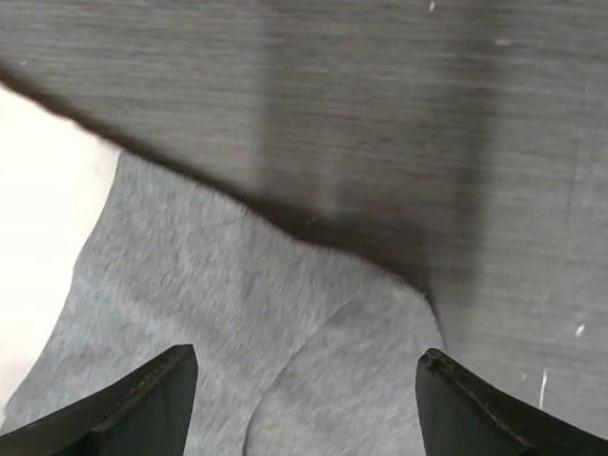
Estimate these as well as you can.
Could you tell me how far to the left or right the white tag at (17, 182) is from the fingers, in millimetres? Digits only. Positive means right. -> -108
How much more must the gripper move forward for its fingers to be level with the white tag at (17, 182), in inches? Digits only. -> 3.1
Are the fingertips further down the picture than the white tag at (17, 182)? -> Yes
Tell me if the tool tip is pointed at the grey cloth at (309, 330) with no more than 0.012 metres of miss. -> No
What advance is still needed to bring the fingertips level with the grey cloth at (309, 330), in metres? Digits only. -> 0.032
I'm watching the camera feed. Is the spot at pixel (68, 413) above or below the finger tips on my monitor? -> Below
